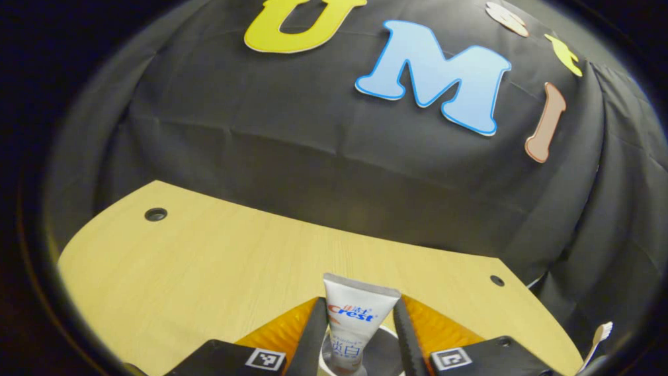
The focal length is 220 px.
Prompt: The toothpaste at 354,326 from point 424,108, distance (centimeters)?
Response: 47.5 cm.

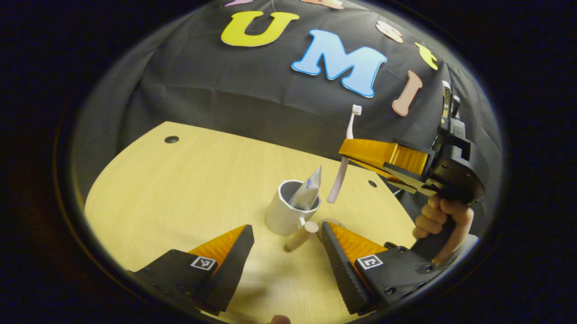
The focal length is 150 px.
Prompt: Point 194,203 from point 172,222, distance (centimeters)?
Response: 7.3 cm.

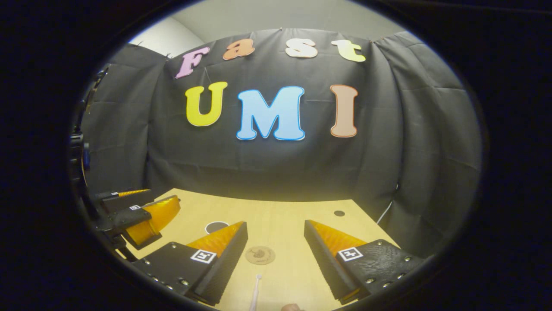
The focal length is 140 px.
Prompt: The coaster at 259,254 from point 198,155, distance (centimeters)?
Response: 67.9 cm.

